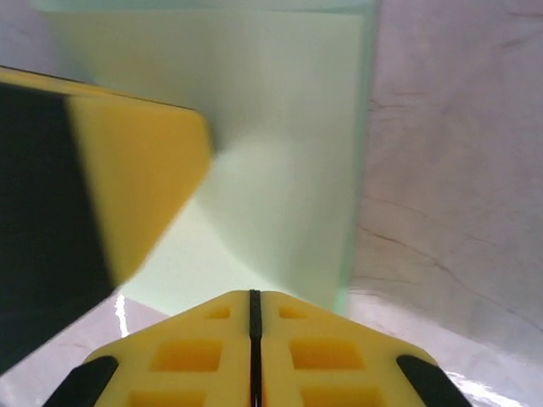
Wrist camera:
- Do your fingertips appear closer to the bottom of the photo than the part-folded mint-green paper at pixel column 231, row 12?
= yes
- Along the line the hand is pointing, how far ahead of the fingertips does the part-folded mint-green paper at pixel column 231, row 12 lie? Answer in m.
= 0.028
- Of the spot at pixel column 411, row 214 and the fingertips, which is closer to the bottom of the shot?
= the fingertips
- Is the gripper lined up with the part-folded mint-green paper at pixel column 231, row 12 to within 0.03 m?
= no
